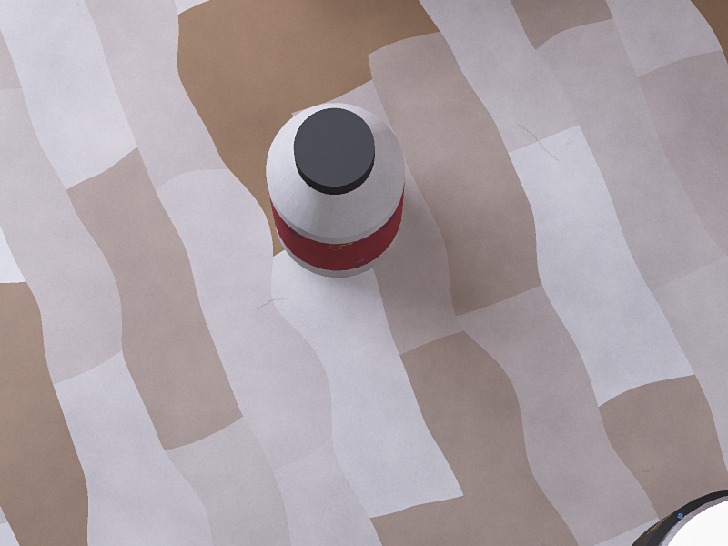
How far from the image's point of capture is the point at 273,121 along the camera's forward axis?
902 mm

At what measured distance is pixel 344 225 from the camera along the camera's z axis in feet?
2.652

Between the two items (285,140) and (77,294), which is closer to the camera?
(285,140)

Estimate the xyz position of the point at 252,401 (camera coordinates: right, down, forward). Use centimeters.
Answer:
(-4.6, 5.3, 87.8)

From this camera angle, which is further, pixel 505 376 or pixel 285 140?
pixel 505 376

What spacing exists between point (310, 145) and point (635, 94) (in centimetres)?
18.2

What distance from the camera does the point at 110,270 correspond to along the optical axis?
88.9 centimetres

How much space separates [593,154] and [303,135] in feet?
0.540

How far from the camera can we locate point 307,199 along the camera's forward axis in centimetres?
80.2

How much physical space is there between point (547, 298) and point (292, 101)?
13.7 cm

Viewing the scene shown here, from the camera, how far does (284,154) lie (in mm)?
808

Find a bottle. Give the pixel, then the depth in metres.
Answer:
(336, 188), 0.786 metres

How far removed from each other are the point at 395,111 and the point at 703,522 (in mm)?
236

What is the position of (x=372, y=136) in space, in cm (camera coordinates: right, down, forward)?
(0.3, -5.1, 78.6)

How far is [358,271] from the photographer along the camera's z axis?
88.4 centimetres

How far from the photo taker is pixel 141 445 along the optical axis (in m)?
0.875

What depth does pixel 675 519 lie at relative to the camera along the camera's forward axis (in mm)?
785

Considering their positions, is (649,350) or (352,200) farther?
(649,350)
